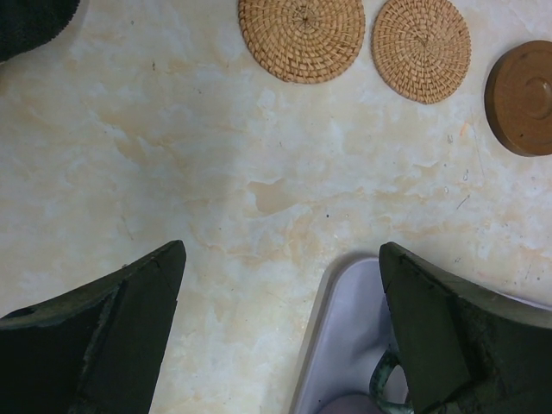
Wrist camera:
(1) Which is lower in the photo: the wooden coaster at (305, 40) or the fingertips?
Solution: the fingertips
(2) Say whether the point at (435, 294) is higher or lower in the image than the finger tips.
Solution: lower
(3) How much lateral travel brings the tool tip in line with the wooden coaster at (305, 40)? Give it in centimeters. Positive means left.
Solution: -1.8
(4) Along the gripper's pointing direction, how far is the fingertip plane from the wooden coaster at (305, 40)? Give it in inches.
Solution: 7.8
